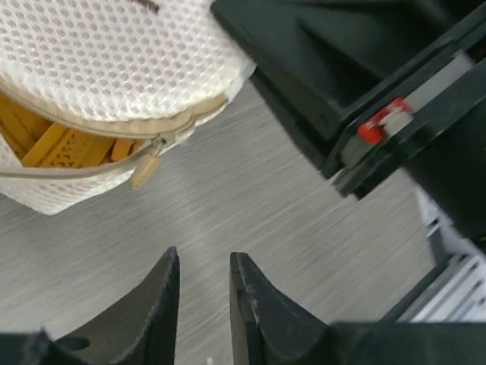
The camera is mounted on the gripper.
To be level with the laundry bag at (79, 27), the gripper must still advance 83mm.
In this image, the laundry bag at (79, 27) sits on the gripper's left.
